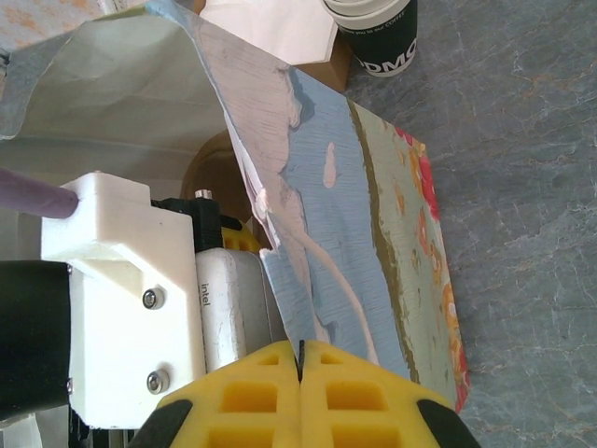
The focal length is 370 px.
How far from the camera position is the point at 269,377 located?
0.235 feet

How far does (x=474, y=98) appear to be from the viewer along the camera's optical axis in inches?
14.39

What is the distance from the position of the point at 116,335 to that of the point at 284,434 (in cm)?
6.6

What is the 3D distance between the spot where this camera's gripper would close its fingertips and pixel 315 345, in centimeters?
1.0

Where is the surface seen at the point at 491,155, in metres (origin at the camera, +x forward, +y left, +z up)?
(0.348, -0.181, 0.063)

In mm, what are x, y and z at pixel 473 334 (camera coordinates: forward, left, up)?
(321, -152, -101)

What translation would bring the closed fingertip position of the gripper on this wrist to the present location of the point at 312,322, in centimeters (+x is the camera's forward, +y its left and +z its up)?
(0.3, -0.2, 0.8)

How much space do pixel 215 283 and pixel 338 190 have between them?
0.059 m

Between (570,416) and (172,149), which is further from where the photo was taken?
(570,416)

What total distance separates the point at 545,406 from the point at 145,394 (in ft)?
1.071

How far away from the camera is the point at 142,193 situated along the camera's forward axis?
87 mm

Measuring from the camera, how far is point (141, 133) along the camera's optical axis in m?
0.186

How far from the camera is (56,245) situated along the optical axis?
0.081 meters

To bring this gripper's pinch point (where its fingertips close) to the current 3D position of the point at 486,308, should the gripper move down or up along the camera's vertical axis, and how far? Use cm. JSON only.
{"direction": "down", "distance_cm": 4.3}

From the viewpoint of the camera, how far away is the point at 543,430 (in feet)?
0.947

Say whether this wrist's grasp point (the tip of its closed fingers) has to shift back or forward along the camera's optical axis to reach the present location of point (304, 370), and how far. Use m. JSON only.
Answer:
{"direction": "back", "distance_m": 0.020}

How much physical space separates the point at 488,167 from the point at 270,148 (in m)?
0.308

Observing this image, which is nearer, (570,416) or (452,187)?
(570,416)

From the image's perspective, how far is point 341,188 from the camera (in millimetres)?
136

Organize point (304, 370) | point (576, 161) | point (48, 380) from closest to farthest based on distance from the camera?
1. point (304, 370)
2. point (48, 380)
3. point (576, 161)

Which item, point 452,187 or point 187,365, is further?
point 452,187

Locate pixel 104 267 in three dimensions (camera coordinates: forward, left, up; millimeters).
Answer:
(91, 50, -12)

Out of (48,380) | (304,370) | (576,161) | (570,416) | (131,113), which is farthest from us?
(576,161)

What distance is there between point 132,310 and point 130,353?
0.011m

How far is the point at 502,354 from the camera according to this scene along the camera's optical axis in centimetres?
31.0

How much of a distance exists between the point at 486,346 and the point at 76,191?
0.336m

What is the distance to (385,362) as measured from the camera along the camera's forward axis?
14.2 centimetres
